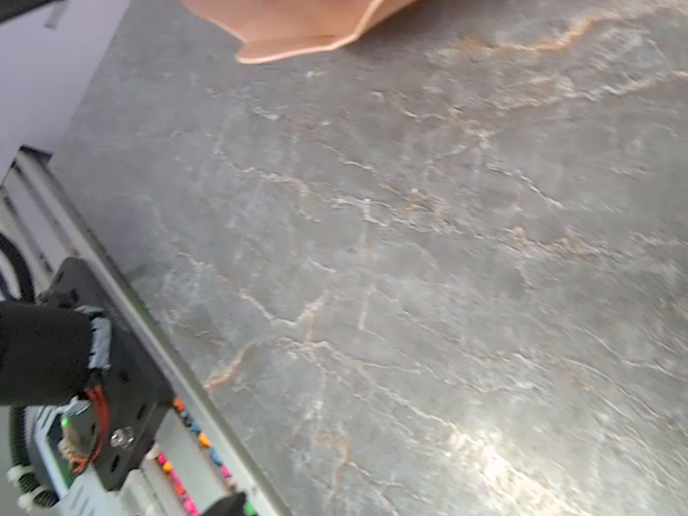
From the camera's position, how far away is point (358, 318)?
0.304 m

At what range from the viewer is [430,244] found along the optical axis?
27.9 cm

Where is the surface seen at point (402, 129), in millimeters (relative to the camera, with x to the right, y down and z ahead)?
(35, -68, 309)

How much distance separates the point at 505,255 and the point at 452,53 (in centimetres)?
11.8

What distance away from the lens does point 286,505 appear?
0.313 m

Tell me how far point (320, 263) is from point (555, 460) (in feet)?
0.566

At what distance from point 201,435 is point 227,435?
2.4cm

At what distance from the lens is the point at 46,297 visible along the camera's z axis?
1.752 feet

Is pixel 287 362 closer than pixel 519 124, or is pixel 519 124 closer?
pixel 519 124

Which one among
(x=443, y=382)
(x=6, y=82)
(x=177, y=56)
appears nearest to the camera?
(x=443, y=382)

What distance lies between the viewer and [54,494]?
48.2 centimetres

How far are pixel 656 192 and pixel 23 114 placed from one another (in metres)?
0.673

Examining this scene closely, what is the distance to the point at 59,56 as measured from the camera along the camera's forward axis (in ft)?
2.198

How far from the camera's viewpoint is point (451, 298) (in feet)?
0.862

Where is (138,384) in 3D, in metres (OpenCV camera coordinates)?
(-0.125, 0.076, 0.420)

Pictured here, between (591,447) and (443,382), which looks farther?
(443,382)

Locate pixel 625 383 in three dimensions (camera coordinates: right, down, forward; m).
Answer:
(0.108, 0.047, 0.195)

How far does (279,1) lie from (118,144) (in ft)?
0.809

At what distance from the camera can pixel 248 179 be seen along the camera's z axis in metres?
0.404

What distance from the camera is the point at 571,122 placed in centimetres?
23.3

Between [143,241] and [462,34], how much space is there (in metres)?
0.301

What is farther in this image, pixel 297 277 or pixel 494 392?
pixel 297 277

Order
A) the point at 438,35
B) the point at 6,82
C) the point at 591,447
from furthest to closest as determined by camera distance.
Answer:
the point at 6,82 → the point at 438,35 → the point at 591,447
